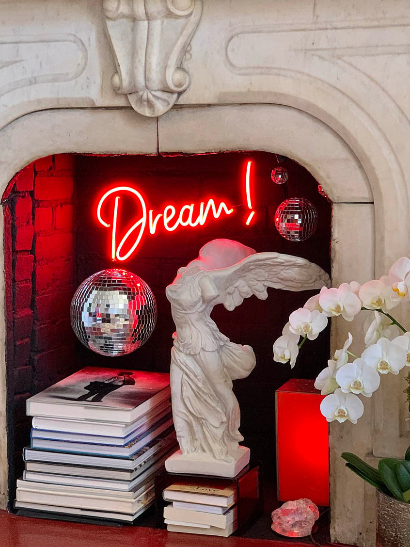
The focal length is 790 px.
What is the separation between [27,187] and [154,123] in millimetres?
664

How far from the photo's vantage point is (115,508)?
2.75 metres

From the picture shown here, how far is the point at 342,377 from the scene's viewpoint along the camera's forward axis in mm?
2097

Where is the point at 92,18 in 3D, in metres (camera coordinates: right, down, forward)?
(-0.37, -0.84, 2.60)

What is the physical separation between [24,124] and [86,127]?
232mm

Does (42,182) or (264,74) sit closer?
(264,74)

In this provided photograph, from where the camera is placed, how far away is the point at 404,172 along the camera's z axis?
239cm

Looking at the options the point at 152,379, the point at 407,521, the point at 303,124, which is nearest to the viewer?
the point at 407,521

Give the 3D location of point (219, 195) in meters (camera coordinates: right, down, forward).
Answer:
(0.06, -0.33, 3.31)

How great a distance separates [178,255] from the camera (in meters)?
3.39

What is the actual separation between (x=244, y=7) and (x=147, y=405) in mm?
1402

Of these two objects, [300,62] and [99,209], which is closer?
[300,62]

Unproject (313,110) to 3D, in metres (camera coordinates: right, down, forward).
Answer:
(0.34, -0.51, 2.46)

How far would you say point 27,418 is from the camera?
10.0ft

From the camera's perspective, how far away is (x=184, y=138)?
261 cm

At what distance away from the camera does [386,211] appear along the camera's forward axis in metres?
2.41

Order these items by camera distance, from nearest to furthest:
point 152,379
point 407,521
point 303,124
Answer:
point 407,521, point 303,124, point 152,379

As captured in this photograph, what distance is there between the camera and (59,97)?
2.66 m

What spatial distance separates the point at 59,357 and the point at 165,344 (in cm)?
46

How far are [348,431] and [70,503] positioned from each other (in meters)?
1.02

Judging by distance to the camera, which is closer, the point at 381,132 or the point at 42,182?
the point at 381,132

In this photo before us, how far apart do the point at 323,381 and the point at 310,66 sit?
3.19 feet

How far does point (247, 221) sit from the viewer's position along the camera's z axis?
3.22 m
